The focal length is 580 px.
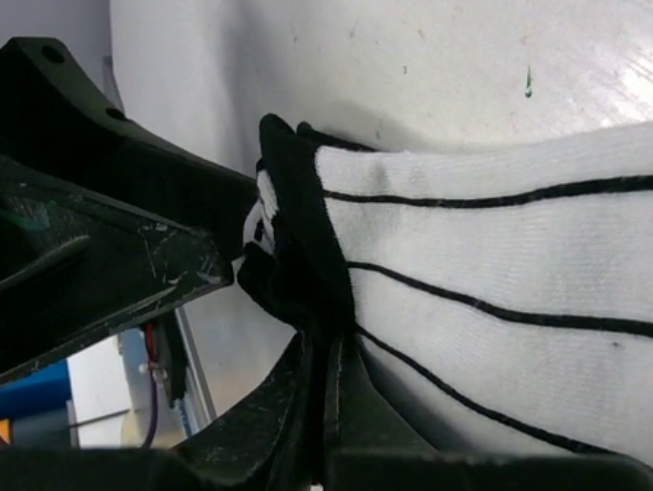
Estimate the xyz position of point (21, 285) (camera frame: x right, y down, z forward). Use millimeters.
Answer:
(-82, 11, 156)

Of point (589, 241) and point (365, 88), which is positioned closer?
point (589, 241)

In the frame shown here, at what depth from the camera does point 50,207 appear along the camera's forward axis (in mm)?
148

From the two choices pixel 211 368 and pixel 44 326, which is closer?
pixel 44 326

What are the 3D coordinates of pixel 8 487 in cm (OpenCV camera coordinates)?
(-1.8, 1.4, 3.2)

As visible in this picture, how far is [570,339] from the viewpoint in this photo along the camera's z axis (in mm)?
80

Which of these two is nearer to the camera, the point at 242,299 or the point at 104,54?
the point at 242,299

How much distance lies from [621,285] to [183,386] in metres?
0.385

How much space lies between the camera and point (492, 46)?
0.309 ft

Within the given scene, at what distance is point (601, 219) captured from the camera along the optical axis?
0.239 feet

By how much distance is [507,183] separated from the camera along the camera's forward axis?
0.088 m

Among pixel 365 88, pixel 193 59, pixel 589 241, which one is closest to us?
pixel 589 241

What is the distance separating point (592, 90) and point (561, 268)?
2.5 centimetres

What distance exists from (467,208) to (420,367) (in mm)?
35

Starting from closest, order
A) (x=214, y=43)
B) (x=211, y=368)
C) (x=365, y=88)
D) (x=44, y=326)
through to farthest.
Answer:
1. (x=365, y=88)
2. (x=44, y=326)
3. (x=214, y=43)
4. (x=211, y=368)

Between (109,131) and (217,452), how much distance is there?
0.144m

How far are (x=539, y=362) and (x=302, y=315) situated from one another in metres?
0.071

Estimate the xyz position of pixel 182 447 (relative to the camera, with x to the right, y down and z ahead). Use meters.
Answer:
(-0.019, 0.027, 0.076)

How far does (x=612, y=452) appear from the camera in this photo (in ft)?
0.246

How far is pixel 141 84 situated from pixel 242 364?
26.2cm

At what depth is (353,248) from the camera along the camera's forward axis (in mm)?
128

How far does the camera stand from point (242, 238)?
18.3 centimetres

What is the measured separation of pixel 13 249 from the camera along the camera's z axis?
0.155 m
